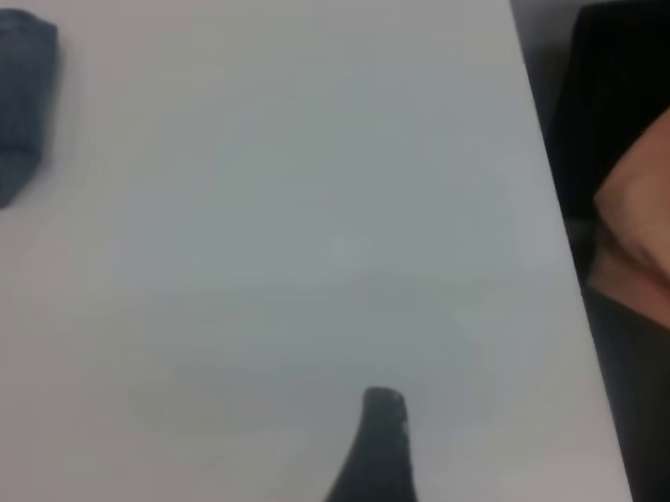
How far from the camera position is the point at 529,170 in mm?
515

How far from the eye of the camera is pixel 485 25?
2.002ft

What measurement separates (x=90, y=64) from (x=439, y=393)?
0.42 m

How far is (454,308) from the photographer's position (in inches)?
17.67

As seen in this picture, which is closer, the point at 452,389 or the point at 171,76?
the point at 452,389

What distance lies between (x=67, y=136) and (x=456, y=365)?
0.36m

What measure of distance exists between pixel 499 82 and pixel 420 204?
152 millimetres

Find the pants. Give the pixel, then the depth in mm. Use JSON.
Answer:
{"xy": [20, 98], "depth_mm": 537}

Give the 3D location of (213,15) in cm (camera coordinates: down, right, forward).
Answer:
(-22.5, -11.6, 62.6)

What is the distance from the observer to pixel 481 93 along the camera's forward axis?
56.1 cm

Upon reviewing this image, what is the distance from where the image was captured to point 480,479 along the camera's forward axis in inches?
15.28

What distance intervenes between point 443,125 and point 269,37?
0.618 ft

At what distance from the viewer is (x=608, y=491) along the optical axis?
38.3 cm

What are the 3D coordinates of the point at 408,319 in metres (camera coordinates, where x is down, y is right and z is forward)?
(0.047, 0.050, 0.444)

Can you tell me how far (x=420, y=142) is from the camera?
0.53 m

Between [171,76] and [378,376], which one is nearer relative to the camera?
[378,376]

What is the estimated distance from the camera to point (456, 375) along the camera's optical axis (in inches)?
16.63
